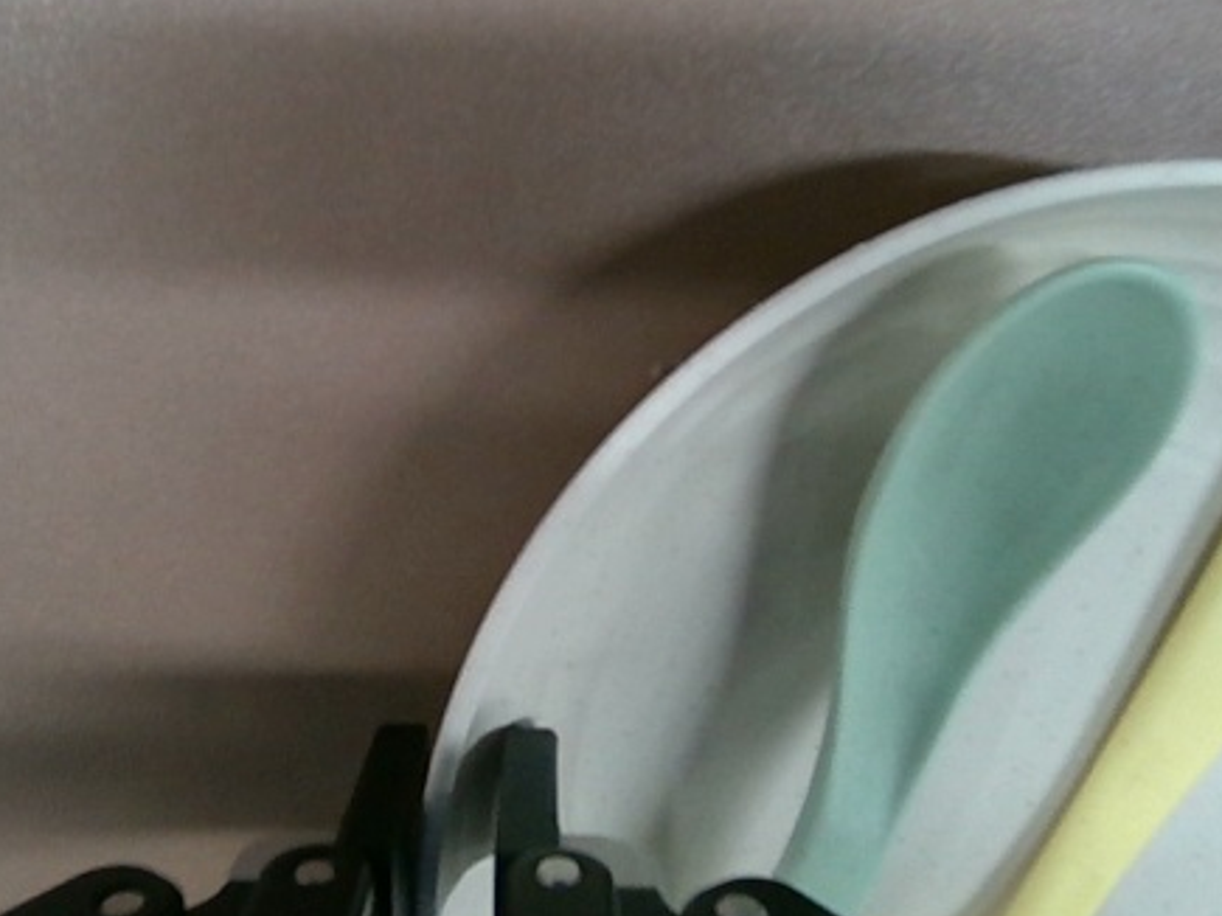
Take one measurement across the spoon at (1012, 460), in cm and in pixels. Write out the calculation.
Physical size ≈ 7.7 cm
Endpoints: (821, 753), (1142, 262)
Apparent size = √((1142 - 821)² + (753 - 262)²) = 587 px
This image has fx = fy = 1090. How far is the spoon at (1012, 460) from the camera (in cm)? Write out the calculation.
Distance = focal length · physical size / apparent size = 1090 · 7.7 / 587 = 14.3 cm
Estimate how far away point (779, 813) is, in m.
0.17
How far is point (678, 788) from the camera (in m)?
0.16
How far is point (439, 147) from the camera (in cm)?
13.8
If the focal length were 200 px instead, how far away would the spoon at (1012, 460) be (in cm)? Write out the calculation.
Distance = focal length · physical size / apparent size = 200 · 7.7 / 587 = 2.6 cm
